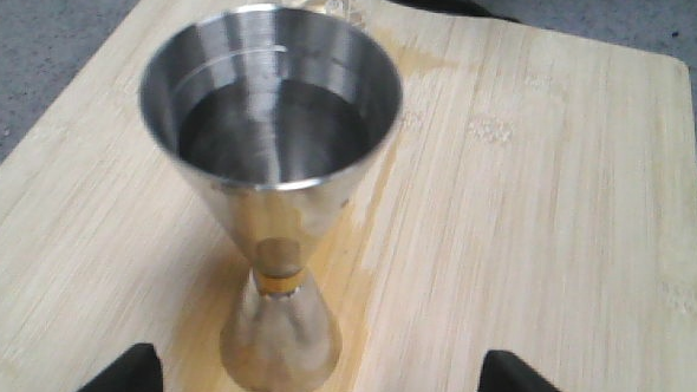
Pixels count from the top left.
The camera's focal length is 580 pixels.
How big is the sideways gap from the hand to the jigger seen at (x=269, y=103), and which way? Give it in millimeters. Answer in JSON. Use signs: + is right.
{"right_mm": -11}

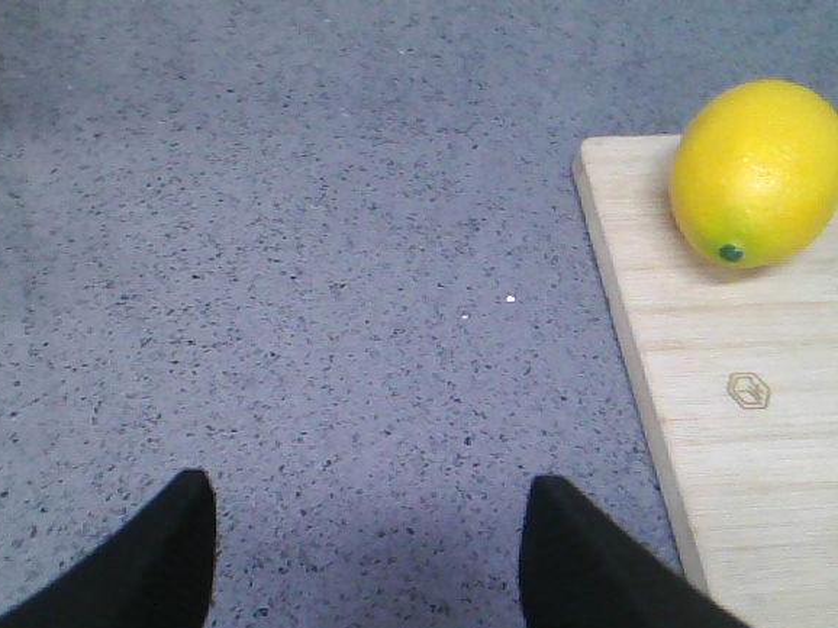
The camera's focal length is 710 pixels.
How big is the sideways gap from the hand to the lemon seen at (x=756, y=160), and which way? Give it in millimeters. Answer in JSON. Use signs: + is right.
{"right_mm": 147}

